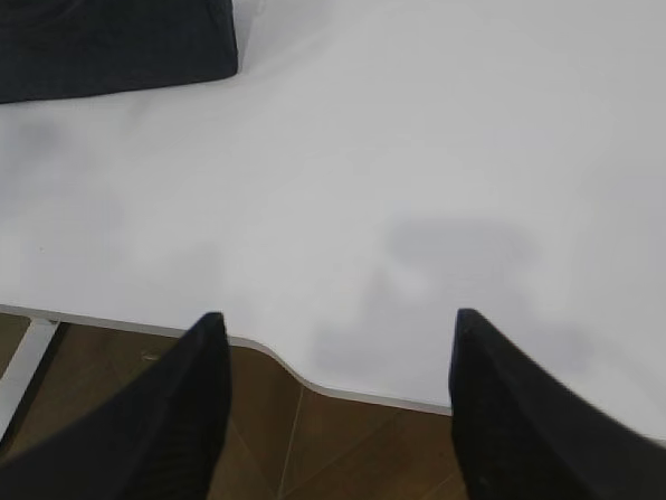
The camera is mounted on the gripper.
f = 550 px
Operator: I'd like to know the distance between the surface at [332, 252] and the surface at [16, 15].
Robot: About 310 mm.
Operator: Please report the distance between the lens and the surface at [526, 206].
Robot: About 412 mm.
Operator: Quick check: how far is the surface at [492, 76] from the surface at [433, 84]?
Robot: About 54 mm.
Operator: how far between the surface at [485, 123] and the surface at [526, 206]
Robot: About 90 mm.
Operator: Is it the surface at [332, 252] or the surface at [433, 84] that's closer to the camera?
Robot: The surface at [332, 252].
Operator: From where the camera sits, does the surface at [367, 421] lie nearer than the surface at [485, 123]?
Robot: No.
